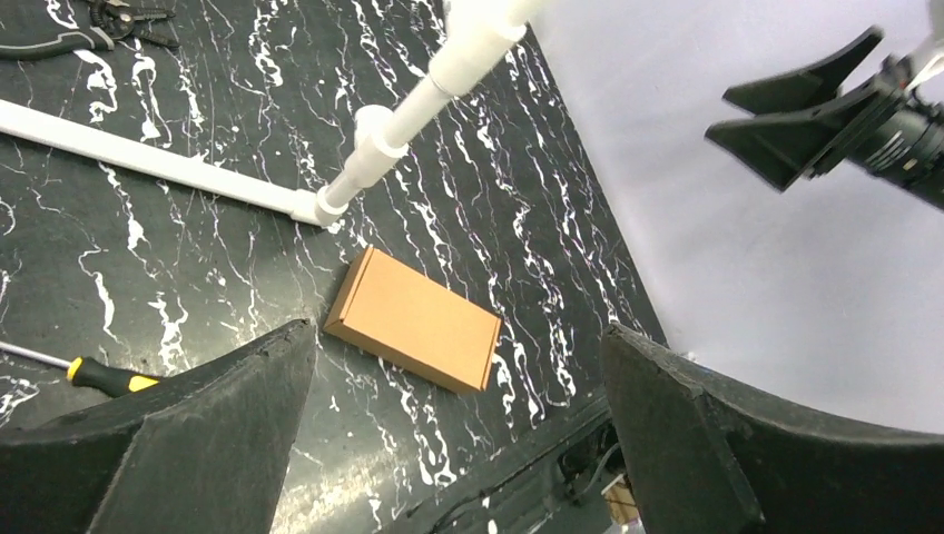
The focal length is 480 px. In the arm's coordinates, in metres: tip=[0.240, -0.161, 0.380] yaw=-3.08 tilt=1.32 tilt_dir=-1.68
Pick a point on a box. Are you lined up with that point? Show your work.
Box: at (397, 314)
Where the gripper would land if it went straight down: (223, 419)
Gap right in the picture ≈ 0.140 m
Gap up in the picture ≈ 0.111 m
Picture right, in the arm's axes = (cos(yaw), sin(yaw)) = (cos(-3.08), sin(-3.08)) = (-0.998, -0.062)
Picture up, in the arm's axes = (-sin(yaw), cos(yaw)) = (0.062, -0.998)
Move = gap right × picture right + gap up × picture up = 0.140 × (-0.998, -0.062) + 0.111 × (0.062, -0.998) = (-0.133, -0.119) m
Goal = tip + move = (0.240, -0.161) + (-0.133, -0.119) = (0.107, -0.280) m
Distance to move = √((-0.133)² + (-0.119)²) = 0.178 m
Lined up (within 0.02 m)? 0.178 ≥ 0.02, so no
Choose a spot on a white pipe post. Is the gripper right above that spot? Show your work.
White pipe post: at (487, 25)
Where the gripper would land if it went straight down: (223, 419)
Gap right in the picture ≈ 0.052 m
Gap up in the picture ≈ 0.210 m
Picture right, in the arm's axes = (cos(yaw), sin(yaw)) = (cos(-3.08), sin(-3.08)) = (-0.998, -0.062)
Picture up, in the arm's axes = (-sin(yaw), cos(yaw)) = (0.062, -0.998)
Move = gap right × picture right + gap up × picture up = 0.052 × (-0.998, -0.062) + 0.210 × (0.062, -0.998) = (-0.039, -0.213) m
Goal = tip + move = (0.240, -0.161) + (-0.039, -0.213) = (0.201, -0.374) m
Distance to move = √((-0.039)² + (-0.213)²) = 0.217 m
Lined up (within 0.02 m)? 0.217 ≥ 0.02, so no
